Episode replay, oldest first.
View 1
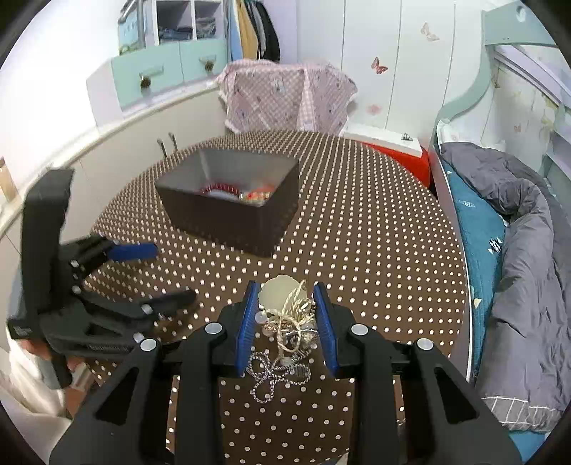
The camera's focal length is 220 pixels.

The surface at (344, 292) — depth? ~190 millimetres.
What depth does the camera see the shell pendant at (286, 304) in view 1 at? ~116 millimetres.
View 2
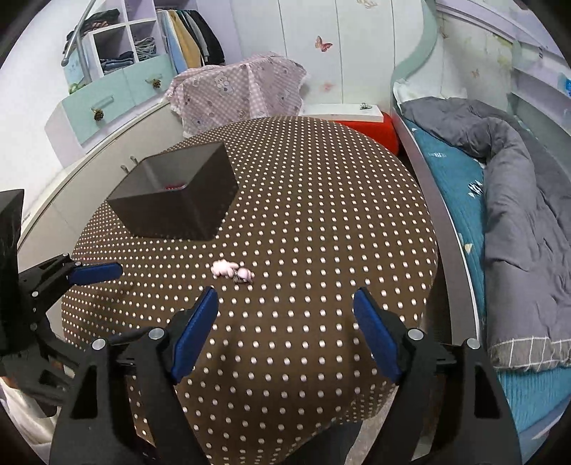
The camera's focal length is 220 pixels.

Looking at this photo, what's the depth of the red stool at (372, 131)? ~1213 millimetres.
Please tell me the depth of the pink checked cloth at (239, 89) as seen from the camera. ~857 millimetres.
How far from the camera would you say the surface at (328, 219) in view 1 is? ~258 millimetres.
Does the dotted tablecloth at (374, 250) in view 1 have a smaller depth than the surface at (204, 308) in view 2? No.
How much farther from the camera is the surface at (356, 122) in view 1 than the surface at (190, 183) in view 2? 1289 millimetres.
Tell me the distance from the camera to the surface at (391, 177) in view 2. ~244 millimetres.
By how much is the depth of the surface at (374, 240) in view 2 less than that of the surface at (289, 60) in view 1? 1049 millimetres.
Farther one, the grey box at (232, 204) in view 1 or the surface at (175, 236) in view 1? The surface at (175, 236) in view 1.
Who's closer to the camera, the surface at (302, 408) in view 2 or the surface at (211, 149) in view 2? The surface at (302, 408) in view 2.
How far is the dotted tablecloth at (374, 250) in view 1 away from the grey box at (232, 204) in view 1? ~152 millimetres.
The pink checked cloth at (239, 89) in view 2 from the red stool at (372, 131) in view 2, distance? ~840 millimetres.
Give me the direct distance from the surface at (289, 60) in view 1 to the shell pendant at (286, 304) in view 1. ~1706 millimetres.
